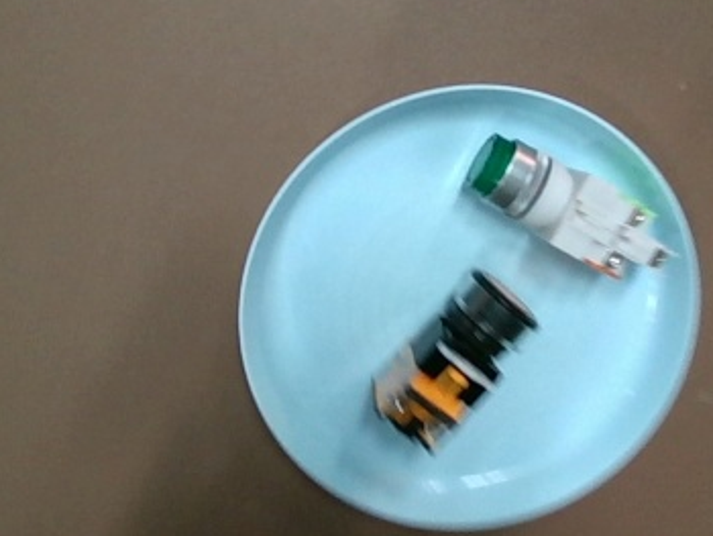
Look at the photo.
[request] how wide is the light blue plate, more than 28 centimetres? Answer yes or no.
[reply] no
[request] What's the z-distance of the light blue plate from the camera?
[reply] 31.4 centimetres
